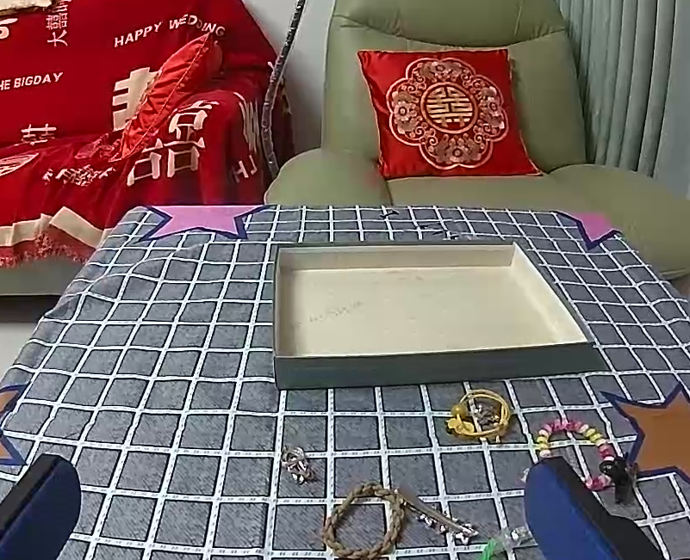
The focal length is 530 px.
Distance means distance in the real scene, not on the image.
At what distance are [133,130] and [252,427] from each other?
1125mm

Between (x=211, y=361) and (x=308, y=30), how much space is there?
65.11 inches

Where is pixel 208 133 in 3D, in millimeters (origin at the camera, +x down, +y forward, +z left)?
(-313, 1073, 286)

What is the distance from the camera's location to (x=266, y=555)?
0.298 metres

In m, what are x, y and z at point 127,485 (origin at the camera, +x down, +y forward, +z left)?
(0.147, 0.337, 0.154)

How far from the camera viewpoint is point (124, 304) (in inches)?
21.38

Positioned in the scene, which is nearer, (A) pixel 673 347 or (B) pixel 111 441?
(B) pixel 111 441

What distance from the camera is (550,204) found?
1.086 m

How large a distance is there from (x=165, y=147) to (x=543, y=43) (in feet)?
3.686

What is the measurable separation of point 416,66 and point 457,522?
121.2cm

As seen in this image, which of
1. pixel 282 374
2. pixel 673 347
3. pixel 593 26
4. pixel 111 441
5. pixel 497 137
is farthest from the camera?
pixel 593 26

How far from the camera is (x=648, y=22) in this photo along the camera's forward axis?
1129 millimetres

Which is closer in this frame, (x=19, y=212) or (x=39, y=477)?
(x=39, y=477)

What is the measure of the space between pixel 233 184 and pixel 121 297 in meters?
0.611

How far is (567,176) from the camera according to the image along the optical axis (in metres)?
1.301

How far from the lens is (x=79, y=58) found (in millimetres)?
1532

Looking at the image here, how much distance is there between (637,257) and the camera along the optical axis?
0.679 meters

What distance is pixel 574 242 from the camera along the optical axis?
0.715 meters

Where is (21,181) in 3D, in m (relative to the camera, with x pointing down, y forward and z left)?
(-0.262, 1.158, 0.817)

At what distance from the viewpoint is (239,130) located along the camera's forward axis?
1.125m

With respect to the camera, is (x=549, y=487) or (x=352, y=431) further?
(x=352, y=431)

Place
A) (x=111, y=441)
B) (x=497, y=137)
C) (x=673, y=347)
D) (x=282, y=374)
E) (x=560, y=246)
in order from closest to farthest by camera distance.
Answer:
(x=111, y=441), (x=282, y=374), (x=673, y=347), (x=560, y=246), (x=497, y=137)

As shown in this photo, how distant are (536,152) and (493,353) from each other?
1.106m
